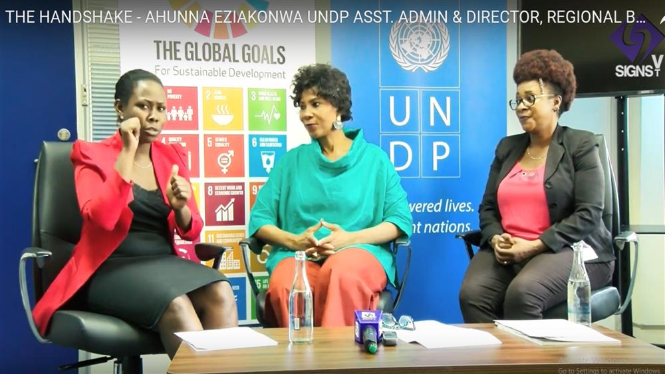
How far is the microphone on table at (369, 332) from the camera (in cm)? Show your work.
Endpoints: (368, 310), (367, 353)
Physical size ≈ 11.7 cm
Apparent size = √((368 − 367)² + (353 − 310)²) = 43 px
Focal length ≈ 620 px
Distance from the camera = focal length × physical size / apparent size = 620 × 11.7 / 43 = 168.7 cm
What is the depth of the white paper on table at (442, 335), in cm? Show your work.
Endpoints: (397, 337), (497, 337)
Physical size ≈ 28.5 cm
Apparent size = 497 − 397 = 100 px
Distance from the camera = focal length × physical size / apparent size = 620 × 28.5 / 100 = 176.7 cm
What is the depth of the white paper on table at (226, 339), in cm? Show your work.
Endpoints: (175, 333), (277, 344)
Physical size ≈ 28.7 cm
Apparent size = √((277 − 175)² + (344 − 333)²) = 103 px
Distance from the camera = focal length × physical size / apparent size = 620 × 28.7 / 103 = 172.8 cm
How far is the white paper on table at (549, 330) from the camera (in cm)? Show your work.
Endpoints: (495, 321), (619, 342)
Physical size ≈ 37.0 cm
Apparent size = √((619 − 495)² + (342 − 321)²) = 126 px
Distance from the camera = focal length × physical size / apparent size = 620 × 37.0 / 126 = 182.1 cm
